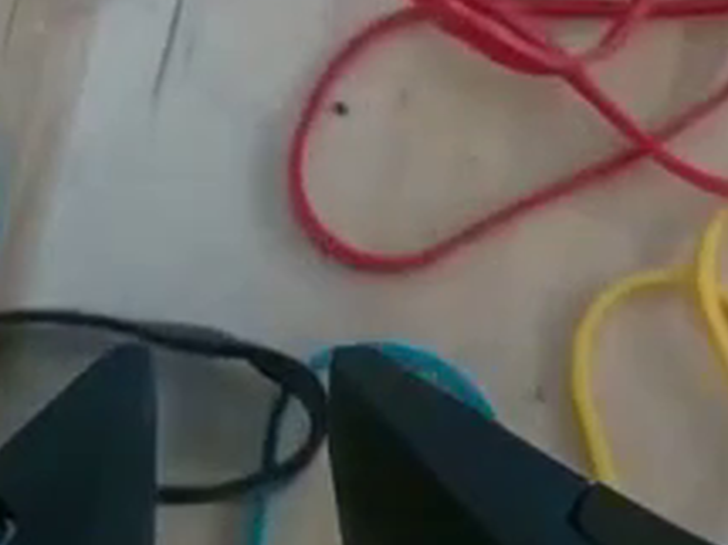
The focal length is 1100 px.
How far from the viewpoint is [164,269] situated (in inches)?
5.73

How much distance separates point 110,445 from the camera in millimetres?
81

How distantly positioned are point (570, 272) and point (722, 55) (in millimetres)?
37

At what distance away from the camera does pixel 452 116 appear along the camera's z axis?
6.01 inches

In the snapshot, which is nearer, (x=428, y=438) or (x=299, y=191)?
(x=428, y=438)

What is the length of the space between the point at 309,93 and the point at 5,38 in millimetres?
45

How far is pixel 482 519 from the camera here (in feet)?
0.241

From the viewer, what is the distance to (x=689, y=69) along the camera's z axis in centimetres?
15.6

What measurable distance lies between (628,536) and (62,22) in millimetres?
112

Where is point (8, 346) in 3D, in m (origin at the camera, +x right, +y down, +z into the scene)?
(-0.047, 0.010, 0.142)

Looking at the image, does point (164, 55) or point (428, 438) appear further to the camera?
point (164, 55)

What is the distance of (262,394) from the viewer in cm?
14.3

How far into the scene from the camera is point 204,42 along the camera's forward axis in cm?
15.3

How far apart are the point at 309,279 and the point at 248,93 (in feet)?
0.090

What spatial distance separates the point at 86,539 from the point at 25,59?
101 mm

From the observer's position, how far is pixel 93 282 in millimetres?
145

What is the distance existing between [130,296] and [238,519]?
0.032 meters

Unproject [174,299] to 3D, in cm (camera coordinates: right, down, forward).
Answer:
(-2.5, 0.4, 14.5)

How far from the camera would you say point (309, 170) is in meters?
0.150

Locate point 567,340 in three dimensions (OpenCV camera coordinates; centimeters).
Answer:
(2.5, 0.8, 14.7)
